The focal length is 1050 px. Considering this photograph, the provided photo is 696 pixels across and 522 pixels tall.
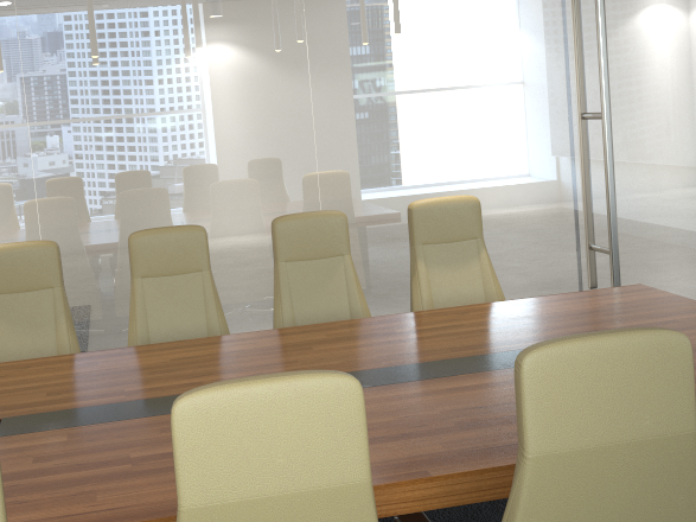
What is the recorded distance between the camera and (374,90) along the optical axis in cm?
764

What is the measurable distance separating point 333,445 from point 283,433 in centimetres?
12

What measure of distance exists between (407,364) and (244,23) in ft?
12.3

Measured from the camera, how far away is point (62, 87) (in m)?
7.13

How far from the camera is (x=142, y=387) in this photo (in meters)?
4.37

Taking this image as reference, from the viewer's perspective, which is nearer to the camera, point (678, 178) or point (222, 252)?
point (222, 252)

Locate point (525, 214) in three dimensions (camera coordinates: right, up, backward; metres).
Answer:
(1.35, 0.36, -8.04)

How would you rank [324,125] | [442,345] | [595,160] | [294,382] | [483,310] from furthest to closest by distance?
[595,160]
[324,125]
[483,310]
[442,345]
[294,382]

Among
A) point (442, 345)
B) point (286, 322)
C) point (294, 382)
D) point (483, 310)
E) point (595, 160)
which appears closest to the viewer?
point (294, 382)

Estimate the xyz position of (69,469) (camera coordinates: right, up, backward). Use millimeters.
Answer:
(-903, -674, -3406)

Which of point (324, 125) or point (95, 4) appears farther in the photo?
point (324, 125)

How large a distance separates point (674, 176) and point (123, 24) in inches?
172

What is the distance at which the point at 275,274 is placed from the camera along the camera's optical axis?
19.2 ft

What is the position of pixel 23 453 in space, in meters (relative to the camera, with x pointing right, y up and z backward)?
(-1.12, -0.66, -3.60)

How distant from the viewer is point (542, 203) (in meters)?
8.05

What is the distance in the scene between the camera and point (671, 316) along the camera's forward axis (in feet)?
16.2

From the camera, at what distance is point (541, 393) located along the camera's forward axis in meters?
2.47

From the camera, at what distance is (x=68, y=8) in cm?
707

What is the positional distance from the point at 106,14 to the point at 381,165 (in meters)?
2.24

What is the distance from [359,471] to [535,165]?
232 inches

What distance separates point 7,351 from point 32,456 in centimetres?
204

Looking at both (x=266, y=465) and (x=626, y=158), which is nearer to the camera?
(x=266, y=465)

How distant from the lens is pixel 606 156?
791 centimetres
